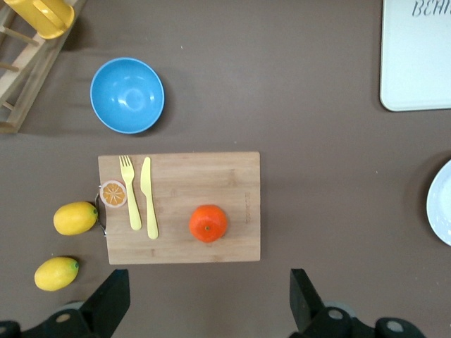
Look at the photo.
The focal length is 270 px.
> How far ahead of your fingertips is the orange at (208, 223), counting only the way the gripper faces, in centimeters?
About 35.1 cm along the axis.
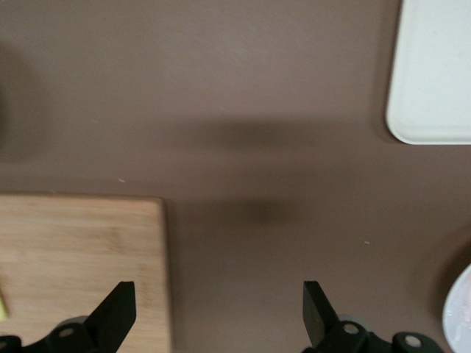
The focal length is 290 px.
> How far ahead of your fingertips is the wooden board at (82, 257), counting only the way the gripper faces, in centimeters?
About 18.7 cm along the axis.
